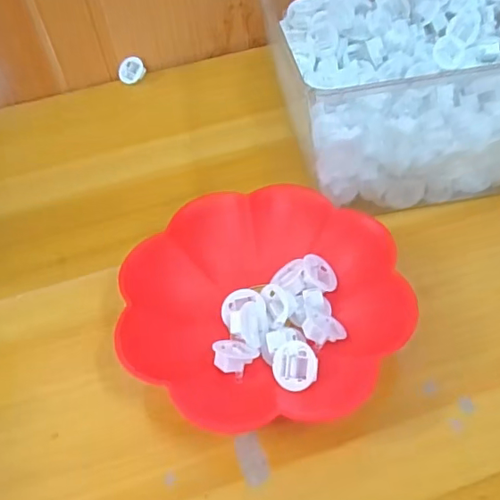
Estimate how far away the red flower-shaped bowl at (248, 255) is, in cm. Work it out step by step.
Opposite edges: (116, 321), (418, 320)
Real size ~ 22.2 cm
Size in pixels = sqrt((418 - 116)**2 + (321 - 320)**2) = 302 px
Focal length ~ 530 px
Distance from the camera = focal length * real size / size in pixels = 530 * 22.2 / 302 = 39.0 cm
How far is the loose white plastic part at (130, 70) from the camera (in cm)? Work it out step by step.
Opposite edges: (131, 56), (131, 84)
Real size ~ 3.5 cm
Size in pixels = 84 - 56 = 28 px
Distance from the camera = focal length * real size / size in pixels = 530 * 3.5 / 28 = 66.2 cm
